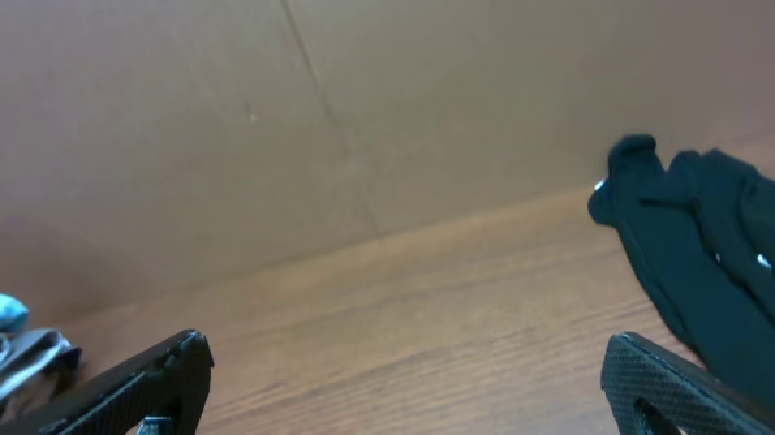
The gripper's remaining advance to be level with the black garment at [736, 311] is 0.186 metres.
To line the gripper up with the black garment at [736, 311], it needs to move 0.252 metres to the right.
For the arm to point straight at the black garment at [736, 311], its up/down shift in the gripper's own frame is 0.141 metres down.
